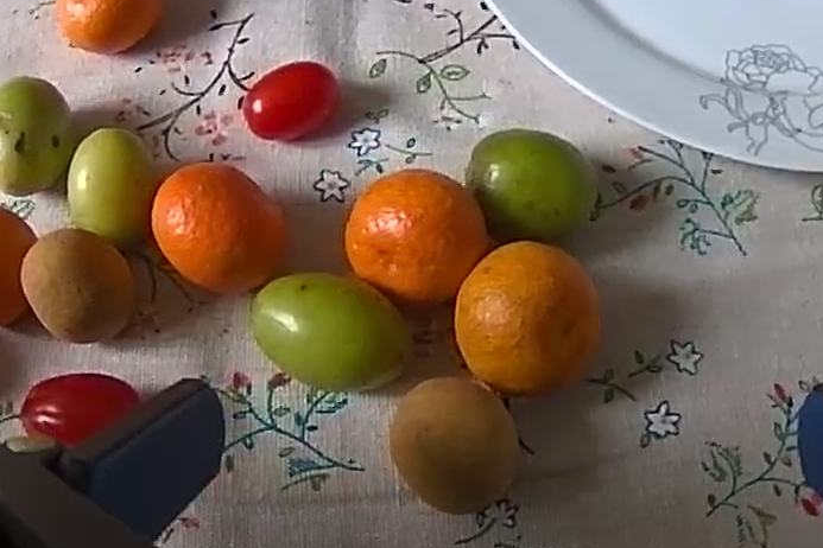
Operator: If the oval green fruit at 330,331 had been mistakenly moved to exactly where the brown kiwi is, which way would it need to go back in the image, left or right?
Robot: Left
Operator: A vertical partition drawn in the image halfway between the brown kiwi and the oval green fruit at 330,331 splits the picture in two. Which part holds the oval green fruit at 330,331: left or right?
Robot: Left
